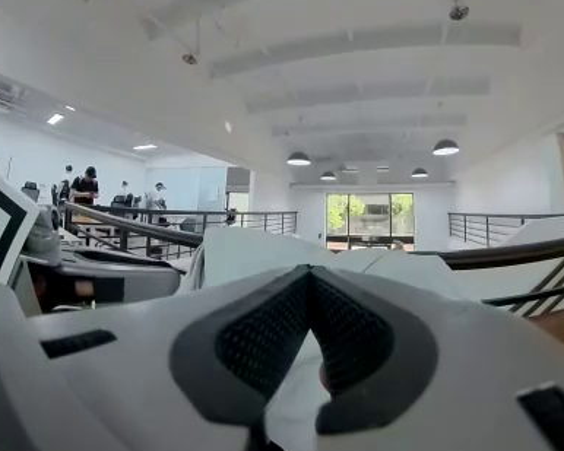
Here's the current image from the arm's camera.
> Find out if the point at x=437, y=241 is farther than 10 m from the camera
a. No
b. Yes
a
> Find out if the point at x=371, y=66 is farther than 8 m from the camera
a. No
b. Yes
a
> Find out if the point at x=199, y=29 is farther than 1.6 m from the camera
a. No
b. Yes
b
> Find out if the point at x=355, y=51 is farther than 5 m from the camera
a. Yes
b. No
b
